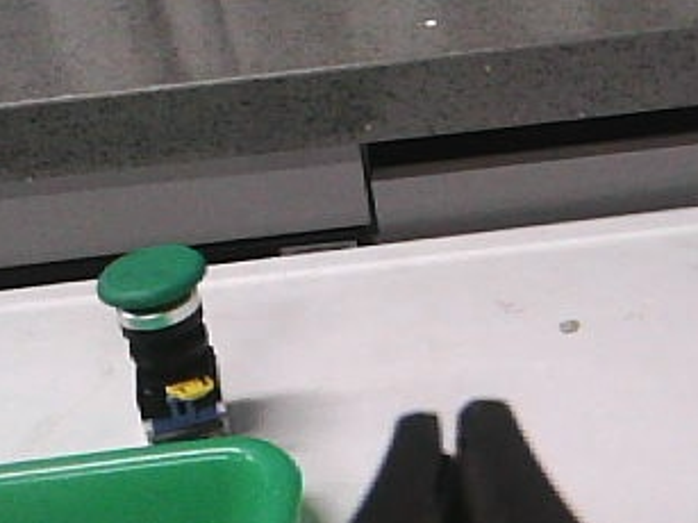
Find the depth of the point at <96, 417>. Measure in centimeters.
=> 47.4 cm, roughly.
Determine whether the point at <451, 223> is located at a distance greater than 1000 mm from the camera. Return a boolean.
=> False
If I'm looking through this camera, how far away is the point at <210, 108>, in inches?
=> Estimated at 20.5 in.
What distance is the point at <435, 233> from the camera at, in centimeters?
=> Roughly 56.9 cm from the viewpoint.
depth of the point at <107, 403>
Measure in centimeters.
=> The depth is 48.1 cm.
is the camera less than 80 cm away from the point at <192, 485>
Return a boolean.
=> True
